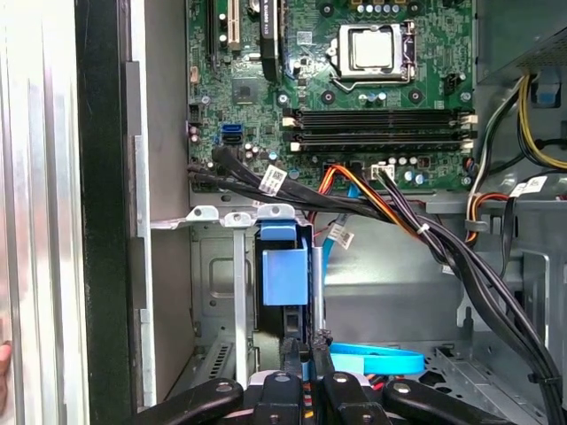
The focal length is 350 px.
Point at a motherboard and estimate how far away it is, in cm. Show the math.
Pixel: (307, 86)
Edge pixels: (189, 95), (471, 95)
Apparent size = 471 - 189 = 282 px
True size: about 24.3 cm
Depth = focal length * true size / apparent size = 350 * 24.3 / 282 = 30.2 cm
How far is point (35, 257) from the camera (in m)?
0.325
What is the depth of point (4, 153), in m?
0.321
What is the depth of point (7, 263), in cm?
32.5
